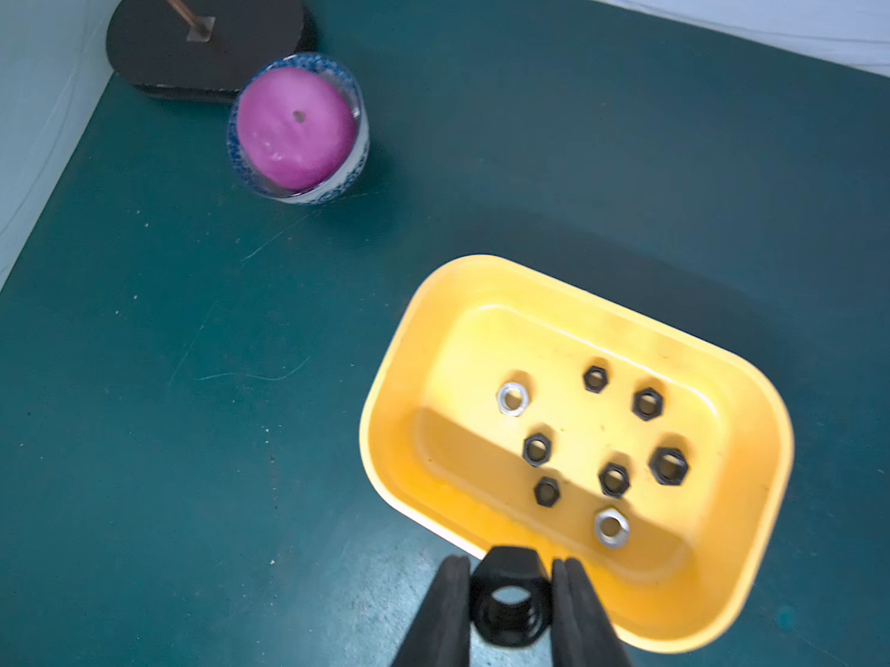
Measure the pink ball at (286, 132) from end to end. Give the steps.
Real size ≈ 8.0 cm
Edge pixels: (252, 164), (335, 88)
Size in pixels = √((335 − 252)² + (164 − 88)²) = 113 px
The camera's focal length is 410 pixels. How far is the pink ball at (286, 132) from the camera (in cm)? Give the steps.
Depth = focal length × real size / size in pixels = 410 × 8.0 / 113 = 29.0 cm
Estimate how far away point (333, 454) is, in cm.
33.6
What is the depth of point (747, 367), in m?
0.233
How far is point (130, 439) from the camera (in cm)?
36.4
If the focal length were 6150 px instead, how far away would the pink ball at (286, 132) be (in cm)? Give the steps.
Depth = focal length × real size / size in pixels = 6150 × 8.0 / 113 = 435.4 cm
